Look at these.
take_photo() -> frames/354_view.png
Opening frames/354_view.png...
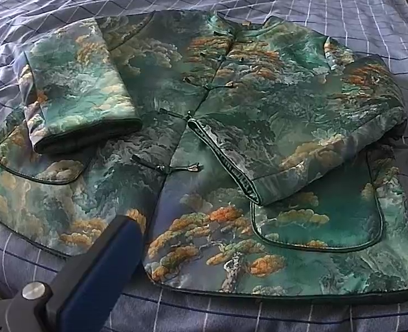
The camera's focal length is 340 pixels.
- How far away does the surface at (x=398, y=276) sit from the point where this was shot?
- 0.266 m
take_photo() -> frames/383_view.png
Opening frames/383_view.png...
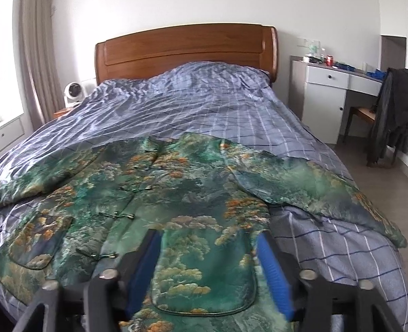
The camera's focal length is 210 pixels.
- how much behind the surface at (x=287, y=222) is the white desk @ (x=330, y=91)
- 1.116 m
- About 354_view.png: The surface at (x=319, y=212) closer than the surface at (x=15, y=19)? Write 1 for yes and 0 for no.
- 1
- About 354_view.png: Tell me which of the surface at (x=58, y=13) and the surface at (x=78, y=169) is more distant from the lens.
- the surface at (x=58, y=13)
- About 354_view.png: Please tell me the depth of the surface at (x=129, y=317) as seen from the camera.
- 0.324 m
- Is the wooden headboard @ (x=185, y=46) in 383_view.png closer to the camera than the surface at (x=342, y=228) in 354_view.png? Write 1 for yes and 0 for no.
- 0
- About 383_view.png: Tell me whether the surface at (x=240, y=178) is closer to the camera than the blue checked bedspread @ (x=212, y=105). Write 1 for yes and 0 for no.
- 1
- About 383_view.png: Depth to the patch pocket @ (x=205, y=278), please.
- 0.243 m
